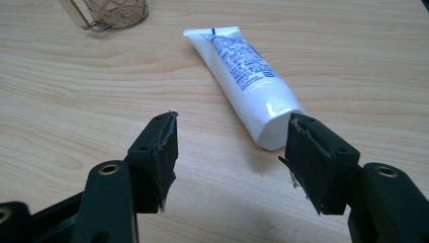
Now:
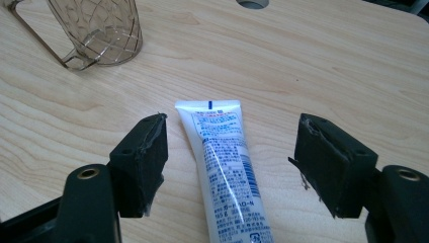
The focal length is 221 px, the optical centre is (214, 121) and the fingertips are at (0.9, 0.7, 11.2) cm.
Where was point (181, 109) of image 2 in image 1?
[190, 35]
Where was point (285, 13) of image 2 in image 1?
out of view
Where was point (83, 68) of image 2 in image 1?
[103, 31]
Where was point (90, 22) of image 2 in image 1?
out of view
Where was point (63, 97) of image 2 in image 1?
[89, 53]
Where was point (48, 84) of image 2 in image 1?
[75, 48]
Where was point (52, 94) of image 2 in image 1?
[80, 53]
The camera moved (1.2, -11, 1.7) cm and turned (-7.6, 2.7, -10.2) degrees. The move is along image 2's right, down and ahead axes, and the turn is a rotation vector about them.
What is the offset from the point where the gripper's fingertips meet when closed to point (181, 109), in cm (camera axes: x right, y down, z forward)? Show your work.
Same point in image 1: (190, 35)
Lens distortion: small
Without the rotation = (190, 35) rotated by (7.6, -2.7, 10.2) degrees = (197, -5)
Disparity in y = -5 - 109 = -114 px
Pixels from centre = -5 - 121 = -126 px
Depth = (focal length * move down - pixels from centre * move ahead) / disparity = (221 * (-11) - (-126) * 1.7) / (-114) = (-2431 - (-214.2)) / (-114) = -2216.8 / (-114) = 19.4 cm
Right of the camera = (x - centre x) * depth / focal length = (181 - 214) * 19.4 / 221 = -2.9 cm
Down from the camera = (y - centre y) * depth / focal length = (109 - 121) * 19.4 / 221 = -1.1 cm
Offset = (right, down, depth) - fingertips = (-2.9, -1.1, 19.4) - (0.9, 0.7, 11.2) = (-3.8, -1.8, 8.2) cm
Between the fingers? no
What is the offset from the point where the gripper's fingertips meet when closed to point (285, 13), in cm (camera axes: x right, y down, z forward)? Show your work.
Same point in image 1: out of view, so can't triangulate
Depth by eye ~ 30.6 cm
Right of the camera ~ 10.0 cm
Down from the camera ~ -15.1 cm
Offset = (right, down, depth) - fingertips = (10.0, -15.1, 30.6) - (0.9, 0.7, 11.2) = (9.1, -15.8, 19.4) cm
Between the fingers? no
